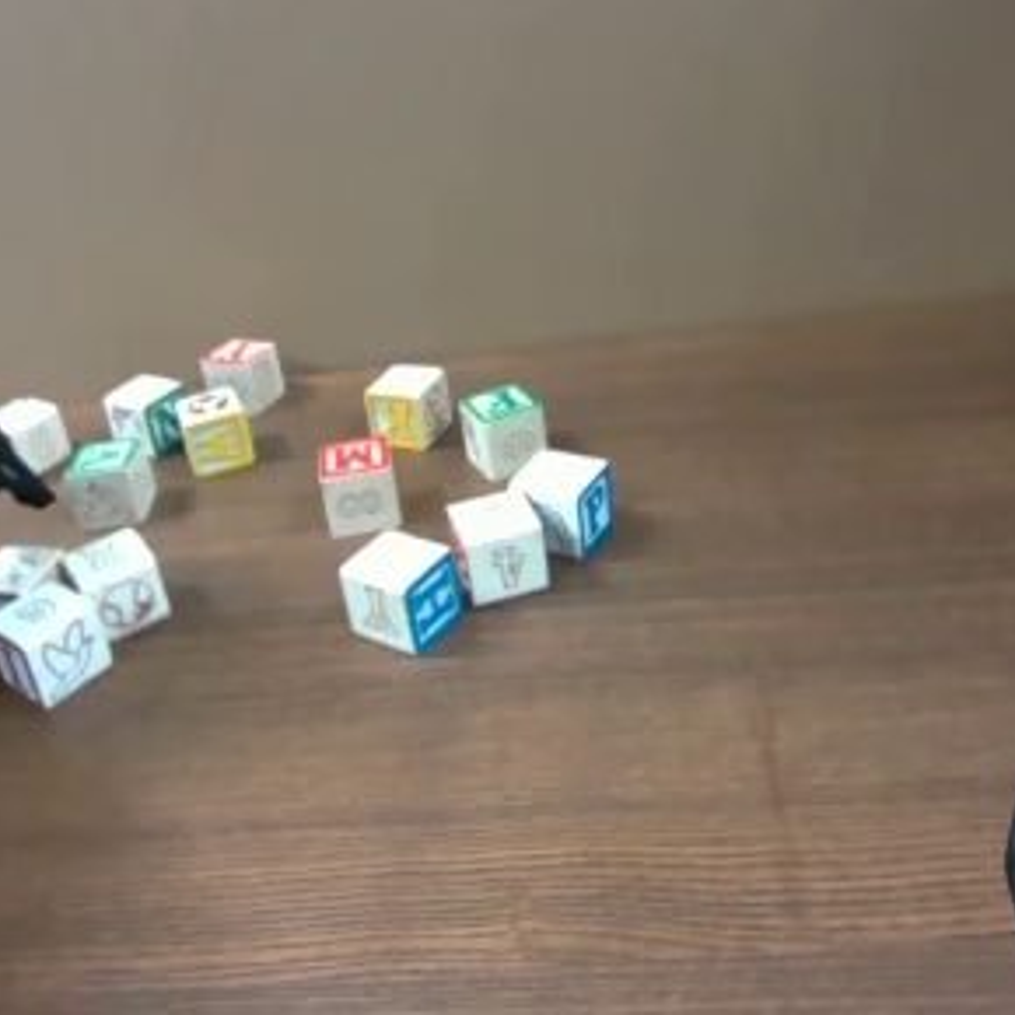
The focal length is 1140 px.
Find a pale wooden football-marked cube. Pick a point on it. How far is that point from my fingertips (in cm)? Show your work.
Where the fingertips would meet: at (462, 798), depth ≈ 9.5 cm
Pale wooden football-marked cube: at (43, 631), depth ≈ 40.4 cm
Forward = object depth − fingertip depth = 40.4 − 9.5 = 30.9 cm
Right of the fingertips ≈ -15.0 cm
Down from the fingertips ≈ 5.4 cm
Distance = √(forward² + right² + down²) = √(30.9² + (-15.0)² + 5.4²) = 34.8 cm
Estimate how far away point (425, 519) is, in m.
0.49
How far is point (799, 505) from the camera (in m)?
0.46
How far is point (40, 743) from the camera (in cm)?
39.2
